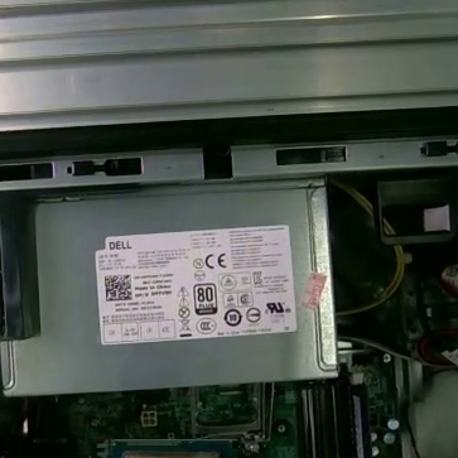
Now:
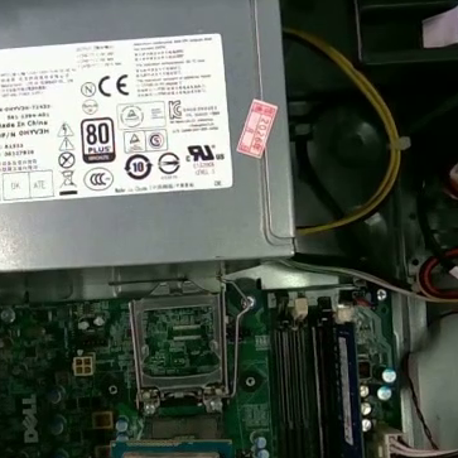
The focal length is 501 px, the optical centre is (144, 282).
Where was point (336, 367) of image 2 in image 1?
[350, 418]
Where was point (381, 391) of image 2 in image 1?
[387, 436]
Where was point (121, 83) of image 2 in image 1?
[221, 259]
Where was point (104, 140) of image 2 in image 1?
[209, 299]
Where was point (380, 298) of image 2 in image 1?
[385, 361]
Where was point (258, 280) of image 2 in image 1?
hidden
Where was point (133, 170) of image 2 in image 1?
[229, 320]
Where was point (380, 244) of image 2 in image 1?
[385, 313]
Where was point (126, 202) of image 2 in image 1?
[225, 342]
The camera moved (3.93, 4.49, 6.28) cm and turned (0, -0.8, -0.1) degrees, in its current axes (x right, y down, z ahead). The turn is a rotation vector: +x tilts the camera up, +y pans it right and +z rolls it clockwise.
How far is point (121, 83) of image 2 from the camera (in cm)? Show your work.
Same point in image 1: (221, 259)
Lens distortion: small
Corrected for the turn = (221, 259) rotated by (0, 0.8, 0.1) degrees = (228, 259)
Disparity in y = 259 - 83 = 176 px
Pixels from centre = 259 - 282 = -23 px
Depth = (focal length * move down - pixels from centre * move ahead) / disparity = (501 * 4.49 - (-23) * 6.28) / 176 = (2249.49 - (-144.44)) / 176 = 2393.93 / 176 = 13.6 cm
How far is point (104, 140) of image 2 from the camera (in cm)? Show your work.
Same point in image 1: (209, 299)
Lens distortion: small
Corrected for the turn = (209, 299) rotated by (0, 0.8, 0.1) degrees = (216, 299)
Disparity in y = 299 - 140 = 159 px
Pixels from centre = 299 - 282 = 17 px
Depth = (focal length * move down - pixels from centre * move ahead) / disparity = (501 * 4.49 - 17 * 6.28) / 159 = (2249.49 - 106.76) / 159 = 2142.73 / 159 = 13.5 cm
